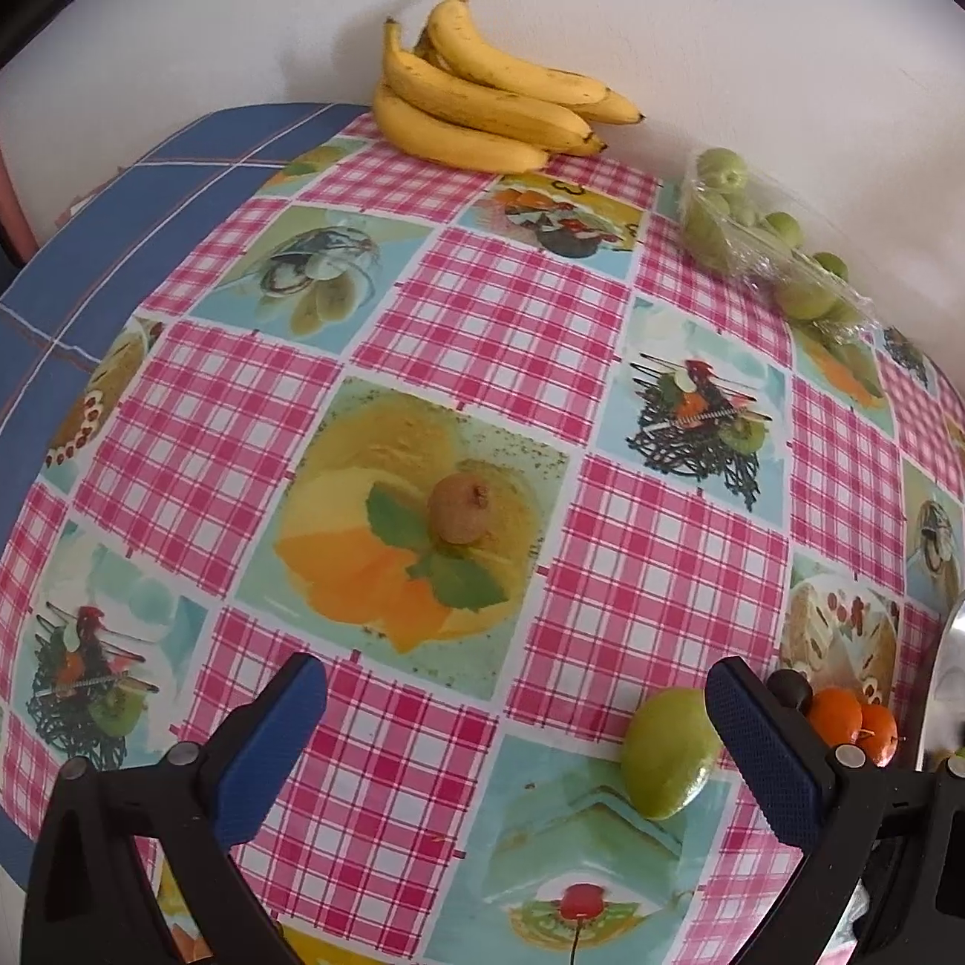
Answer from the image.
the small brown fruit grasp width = 23 mm
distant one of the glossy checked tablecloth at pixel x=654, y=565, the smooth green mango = The glossy checked tablecloth
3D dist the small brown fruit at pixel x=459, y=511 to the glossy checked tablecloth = 90 mm
